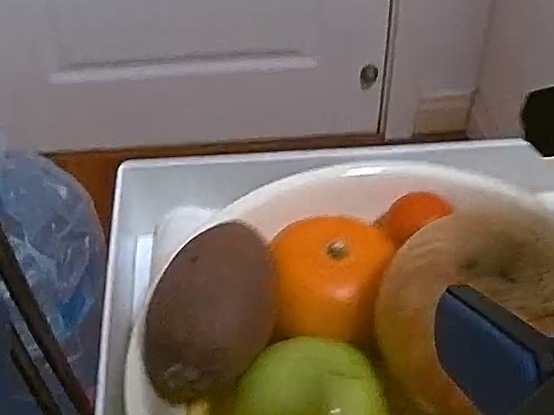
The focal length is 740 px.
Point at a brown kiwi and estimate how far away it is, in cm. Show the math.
Location: (208, 306)
Edge pixels: (151, 383), (267, 244)
Apparent size = sqrt((267 - 151)**2 + (383 - 244)**2) = 181 px
True size ~ 6.3 cm
Depth = focal length * true size / apparent size = 740 * 6.3 / 181 = 25.8 cm
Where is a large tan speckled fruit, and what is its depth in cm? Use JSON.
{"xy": [490, 266], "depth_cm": 21.8}
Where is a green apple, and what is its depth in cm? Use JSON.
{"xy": [302, 395], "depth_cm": 21.8}
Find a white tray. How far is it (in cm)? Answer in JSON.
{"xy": [124, 236], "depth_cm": 30.2}
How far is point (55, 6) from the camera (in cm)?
127.6
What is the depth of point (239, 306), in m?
0.239
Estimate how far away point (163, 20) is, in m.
1.308
